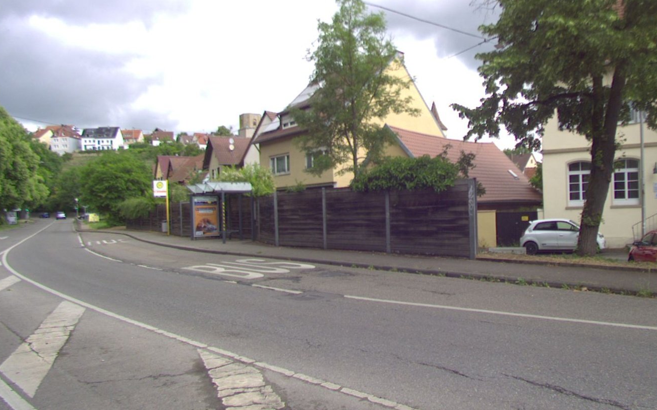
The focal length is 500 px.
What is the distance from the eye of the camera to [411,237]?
1433 centimetres

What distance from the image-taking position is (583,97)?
14.4m

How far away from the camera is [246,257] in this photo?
1752 cm

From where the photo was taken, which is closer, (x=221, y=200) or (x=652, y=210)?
(x=652, y=210)

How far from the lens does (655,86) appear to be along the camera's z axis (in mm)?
13268

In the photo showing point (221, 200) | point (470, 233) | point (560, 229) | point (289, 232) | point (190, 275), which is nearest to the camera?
point (470, 233)

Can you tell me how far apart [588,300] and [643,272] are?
293cm

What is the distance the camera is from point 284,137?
117ft

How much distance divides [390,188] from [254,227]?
10360mm

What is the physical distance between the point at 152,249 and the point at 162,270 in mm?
9166

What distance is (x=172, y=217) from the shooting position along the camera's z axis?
32.6 metres

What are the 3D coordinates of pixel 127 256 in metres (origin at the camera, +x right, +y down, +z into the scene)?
(-8.11, 2.06, 21.29)

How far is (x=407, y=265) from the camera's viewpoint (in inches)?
491

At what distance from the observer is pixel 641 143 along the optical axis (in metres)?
19.5

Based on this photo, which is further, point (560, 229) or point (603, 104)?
point (560, 229)

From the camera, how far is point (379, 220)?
50.2 feet

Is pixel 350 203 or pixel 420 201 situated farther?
pixel 350 203

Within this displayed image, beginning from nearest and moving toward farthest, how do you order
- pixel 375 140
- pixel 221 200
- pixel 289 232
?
1. pixel 375 140
2. pixel 289 232
3. pixel 221 200

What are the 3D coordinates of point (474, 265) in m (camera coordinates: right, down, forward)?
(3.46, 1.41, 11.66)

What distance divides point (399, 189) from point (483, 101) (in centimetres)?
387

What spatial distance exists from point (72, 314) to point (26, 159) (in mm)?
65004

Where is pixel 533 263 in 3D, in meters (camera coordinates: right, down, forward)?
(4.81, 1.33, 11.38)

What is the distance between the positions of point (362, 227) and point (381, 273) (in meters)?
4.07
